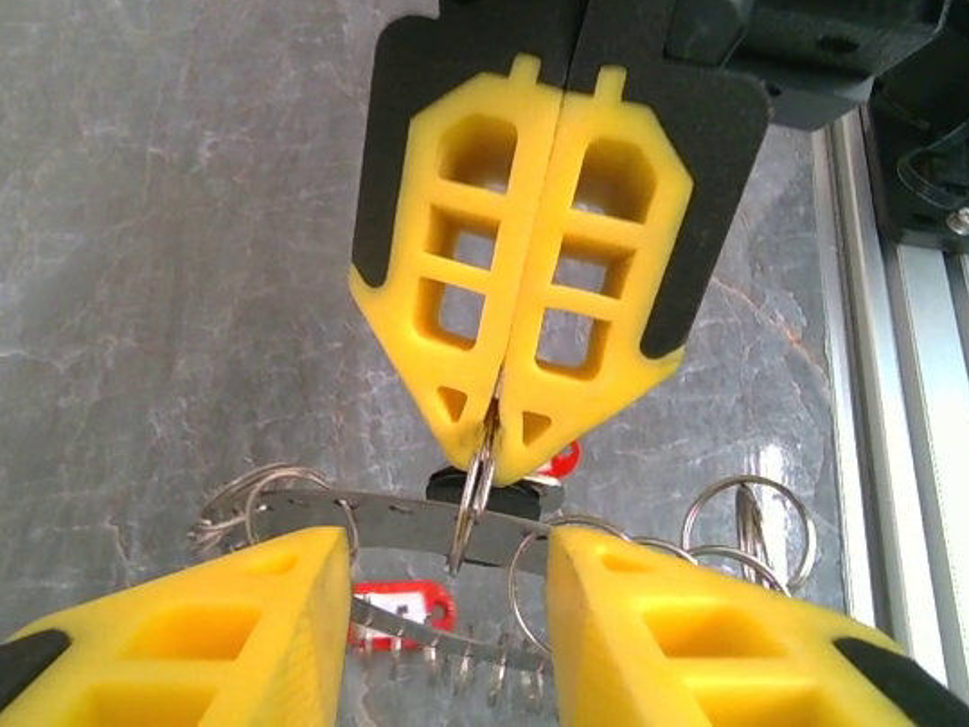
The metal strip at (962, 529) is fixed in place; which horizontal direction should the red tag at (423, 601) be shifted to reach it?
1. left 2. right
2. right
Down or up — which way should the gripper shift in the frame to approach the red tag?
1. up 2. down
2. down
